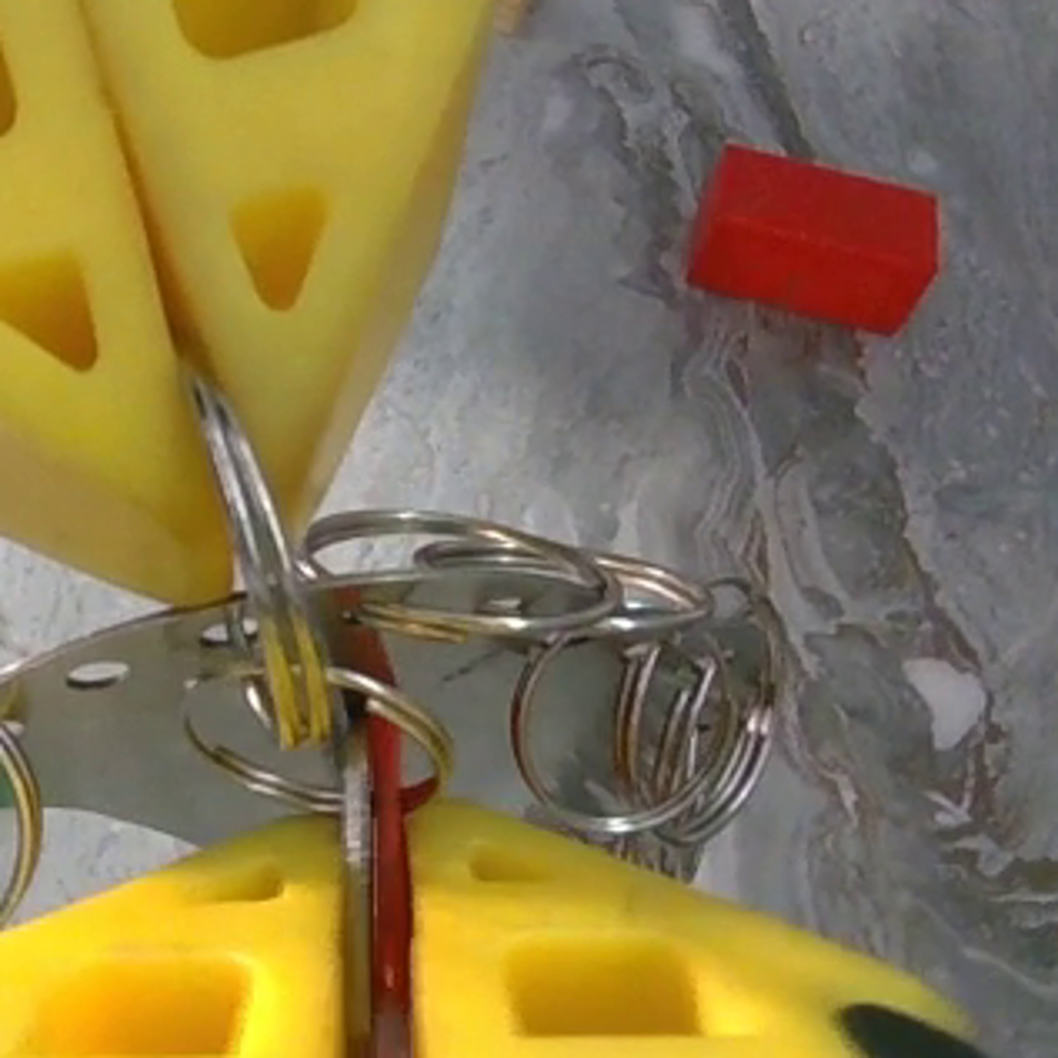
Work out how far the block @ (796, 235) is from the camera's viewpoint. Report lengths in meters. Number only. 0.342
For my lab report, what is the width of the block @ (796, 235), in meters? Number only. 0.039
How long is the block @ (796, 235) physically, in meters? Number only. 0.062
